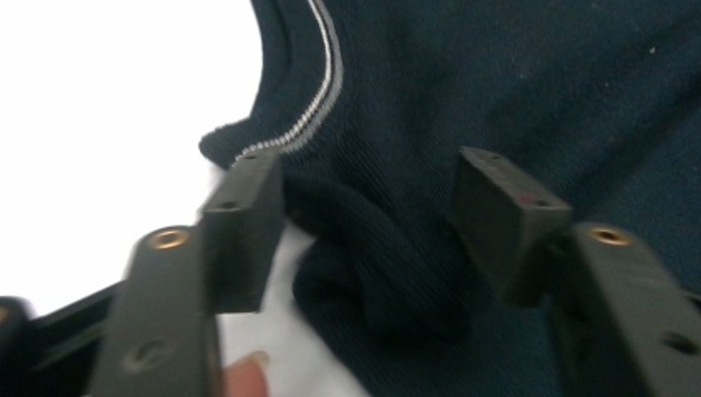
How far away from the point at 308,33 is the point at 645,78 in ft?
0.511

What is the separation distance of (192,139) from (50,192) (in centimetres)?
4.8

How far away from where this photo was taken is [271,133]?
126 mm

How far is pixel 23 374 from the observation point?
0.199 feet

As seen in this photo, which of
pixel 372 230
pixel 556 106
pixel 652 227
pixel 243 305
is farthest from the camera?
pixel 556 106

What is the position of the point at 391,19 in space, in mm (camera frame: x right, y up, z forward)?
(19, 85, 170)

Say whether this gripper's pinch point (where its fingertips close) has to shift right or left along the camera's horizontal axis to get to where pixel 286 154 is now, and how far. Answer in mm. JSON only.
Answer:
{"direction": "left", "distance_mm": 26}

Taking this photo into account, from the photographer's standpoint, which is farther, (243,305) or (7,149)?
(7,149)

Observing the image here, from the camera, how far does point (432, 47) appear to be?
6.52 inches

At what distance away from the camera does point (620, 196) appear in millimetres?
137

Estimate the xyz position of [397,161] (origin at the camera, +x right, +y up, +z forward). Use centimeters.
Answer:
(1.6, 1.3, 12.4)

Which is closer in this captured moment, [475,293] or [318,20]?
[475,293]

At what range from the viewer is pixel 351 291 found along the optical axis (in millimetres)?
109

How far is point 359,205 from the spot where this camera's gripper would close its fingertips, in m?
0.008

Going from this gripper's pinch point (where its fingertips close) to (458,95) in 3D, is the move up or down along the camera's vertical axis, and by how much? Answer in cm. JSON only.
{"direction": "up", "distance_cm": 3.9}

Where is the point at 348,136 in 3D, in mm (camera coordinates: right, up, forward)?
(-1, 22, 125)

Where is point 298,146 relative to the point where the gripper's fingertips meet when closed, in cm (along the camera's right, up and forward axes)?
(-2.3, 1.3, 1.5)

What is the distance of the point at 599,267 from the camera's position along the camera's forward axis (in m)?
0.064

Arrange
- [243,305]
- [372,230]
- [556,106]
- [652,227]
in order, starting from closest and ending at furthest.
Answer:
1. [243,305]
2. [372,230]
3. [652,227]
4. [556,106]

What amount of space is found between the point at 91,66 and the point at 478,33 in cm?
17.2

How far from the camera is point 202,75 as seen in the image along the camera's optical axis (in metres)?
0.153

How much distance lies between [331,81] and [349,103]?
12 mm

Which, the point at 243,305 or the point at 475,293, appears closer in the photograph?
the point at 243,305

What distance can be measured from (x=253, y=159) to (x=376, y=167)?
0.040 m

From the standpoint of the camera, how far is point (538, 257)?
7.9 cm

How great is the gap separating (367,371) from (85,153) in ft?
0.402

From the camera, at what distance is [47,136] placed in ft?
0.423
